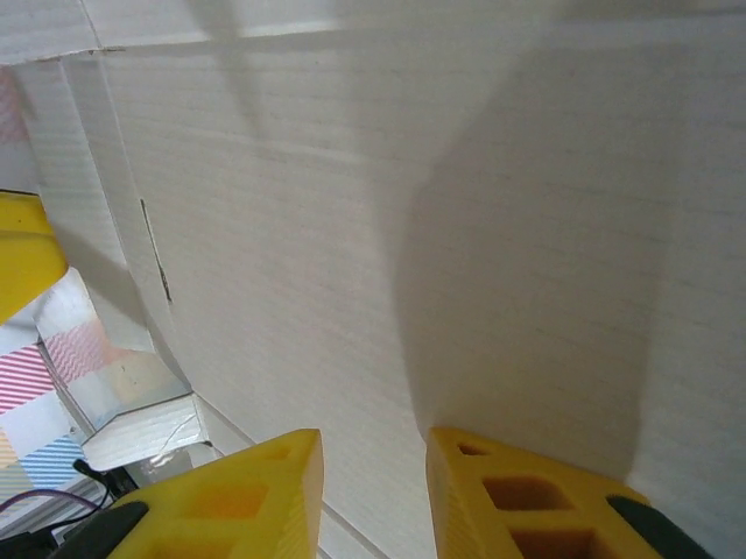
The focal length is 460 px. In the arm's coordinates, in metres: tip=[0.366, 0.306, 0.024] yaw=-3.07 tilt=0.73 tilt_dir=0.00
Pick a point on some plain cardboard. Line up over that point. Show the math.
Plain cardboard: at (349, 210)
Where the gripper would land: (404, 429)
Gap right in the image ~ -0.012 m
Gap up in the image ~ 0.047 m
Image right, in the arm's axes = (cos(yaw), sin(yaw)) = (cos(-3.07), sin(-3.07)) = (-0.997, -0.072)
Image up, in the arm's axes = (-sin(yaw), cos(yaw)) = (0.072, -0.997)
Move = gap right * image right + gap up * image up = -0.012 * (-0.997, -0.072) + 0.047 * (0.072, -0.997) = (0.015, -0.046) m
New position = tip + move = (0.366, 0.306) + (0.015, -0.046) = (0.381, 0.260) m
Length of the move = sqrt(0.015**2 + (-0.046)**2) = 0.048 m
Lined up already (within 0.02 m)? 0.048 >= 0.02, so no
